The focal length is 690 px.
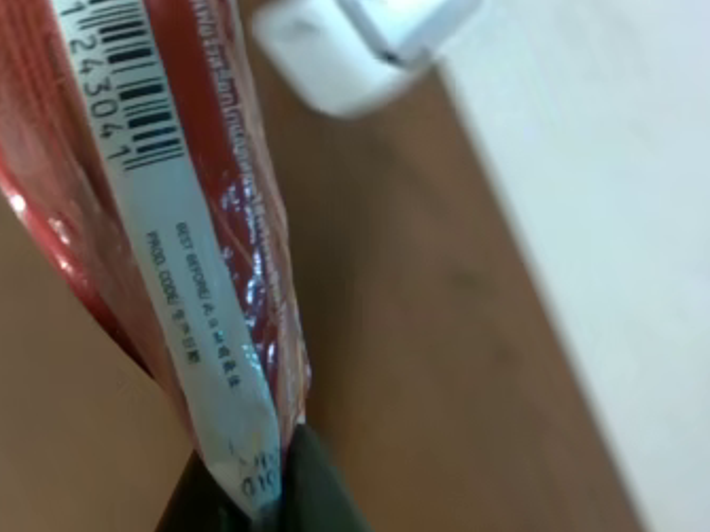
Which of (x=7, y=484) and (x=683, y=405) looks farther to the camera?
(x=683, y=405)

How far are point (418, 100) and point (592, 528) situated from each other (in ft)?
1.552

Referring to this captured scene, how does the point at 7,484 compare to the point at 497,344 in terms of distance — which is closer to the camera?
the point at 7,484

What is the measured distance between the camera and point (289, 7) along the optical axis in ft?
1.426

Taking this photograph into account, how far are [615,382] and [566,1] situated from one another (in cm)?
37.3

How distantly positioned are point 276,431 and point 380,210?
1.530ft

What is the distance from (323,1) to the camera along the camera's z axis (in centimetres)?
41.7

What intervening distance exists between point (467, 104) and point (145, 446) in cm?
38.1

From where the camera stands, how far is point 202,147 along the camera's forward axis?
0.073 m

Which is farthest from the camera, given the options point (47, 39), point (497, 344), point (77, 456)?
point (497, 344)

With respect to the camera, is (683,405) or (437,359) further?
(683,405)

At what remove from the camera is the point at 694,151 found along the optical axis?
50.8 centimetres

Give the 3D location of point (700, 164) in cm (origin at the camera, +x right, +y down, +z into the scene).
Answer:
(23.4, -7.1, 51.1)

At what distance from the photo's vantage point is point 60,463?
1.243 feet

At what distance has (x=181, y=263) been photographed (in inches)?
2.91

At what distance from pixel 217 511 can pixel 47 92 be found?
48mm

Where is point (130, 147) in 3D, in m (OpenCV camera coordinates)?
(-0.024, -0.013, 0.071)

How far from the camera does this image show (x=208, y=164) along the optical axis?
73mm

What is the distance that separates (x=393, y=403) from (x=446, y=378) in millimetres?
63

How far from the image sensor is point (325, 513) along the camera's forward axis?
2.78 inches

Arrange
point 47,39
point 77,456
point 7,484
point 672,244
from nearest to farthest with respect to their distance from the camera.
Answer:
point 47,39 < point 7,484 < point 77,456 < point 672,244

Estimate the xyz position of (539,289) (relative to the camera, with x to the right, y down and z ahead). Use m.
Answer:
(0.168, 0.021, 0.678)

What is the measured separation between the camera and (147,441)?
0.415 metres
